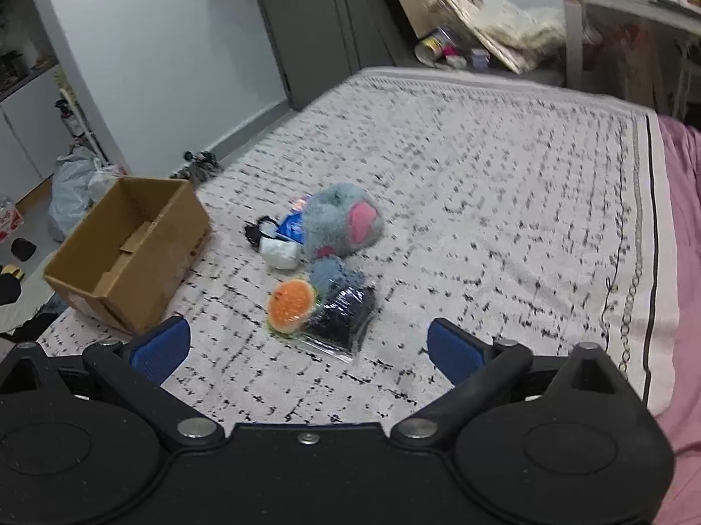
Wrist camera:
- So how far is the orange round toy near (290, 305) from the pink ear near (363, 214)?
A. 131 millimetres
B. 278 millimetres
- A
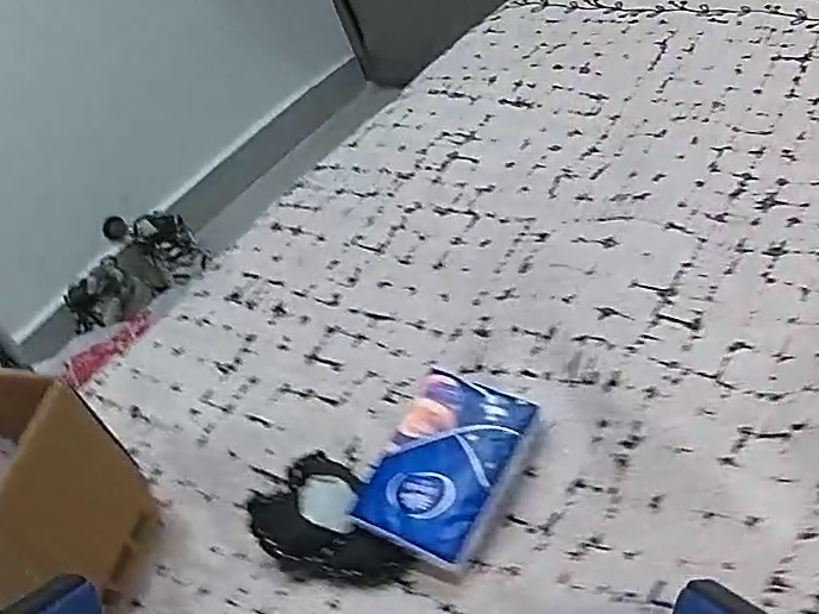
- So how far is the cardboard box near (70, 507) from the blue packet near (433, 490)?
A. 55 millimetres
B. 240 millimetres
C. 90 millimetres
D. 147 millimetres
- D
